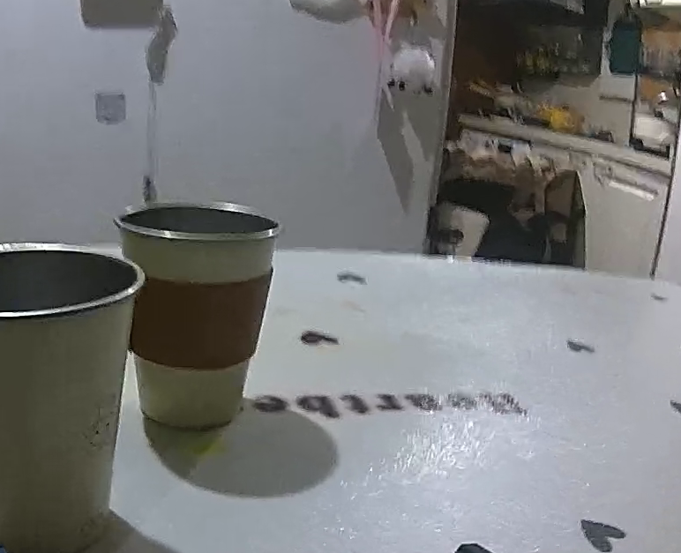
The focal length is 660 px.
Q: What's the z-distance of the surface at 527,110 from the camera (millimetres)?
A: 3016
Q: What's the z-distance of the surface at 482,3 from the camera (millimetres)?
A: 3254
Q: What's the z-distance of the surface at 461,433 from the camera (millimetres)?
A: 356
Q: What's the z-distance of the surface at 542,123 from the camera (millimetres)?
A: 2848
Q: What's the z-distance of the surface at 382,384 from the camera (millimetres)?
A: 401
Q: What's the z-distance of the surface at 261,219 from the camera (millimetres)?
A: 341
